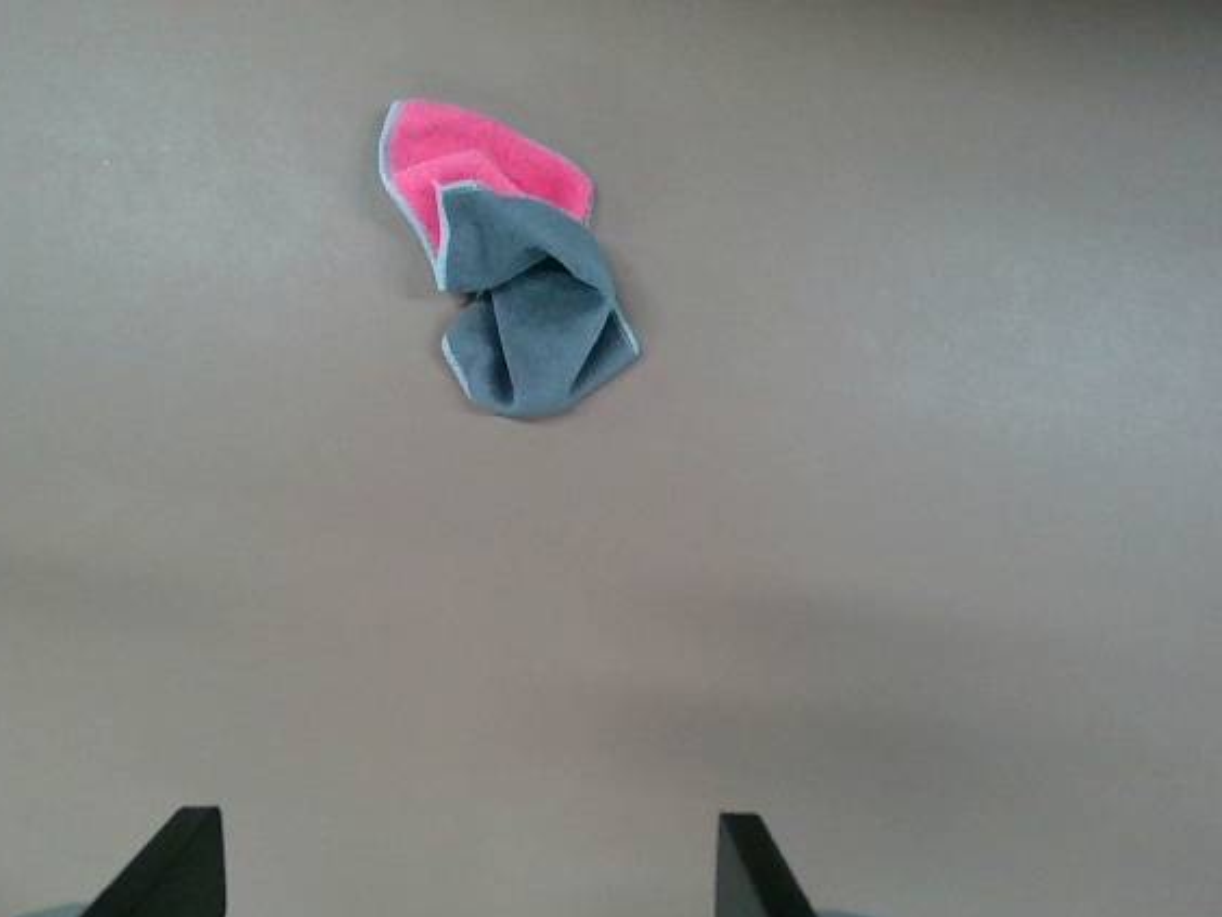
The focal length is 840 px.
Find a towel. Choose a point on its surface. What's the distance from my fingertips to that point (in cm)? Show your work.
Where the fingertips would meet: at (479, 829), depth ≈ 16.4 cm
Towel: at (497, 207), depth ≈ 46.5 cm
Forward = object depth − fingertip depth = 46.5 − 16.4 = 30.1 cm
Right of the fingertips ≈ -1.0 cm
Down from the fingertips ≈ -23.6 cm
Total distance = √(forward² + right² + down²) = √(30.1² + (-1.0)² + (-23.6)²) = 38.3 cm
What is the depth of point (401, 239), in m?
0.54
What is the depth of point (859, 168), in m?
0.53
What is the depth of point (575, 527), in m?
0.57
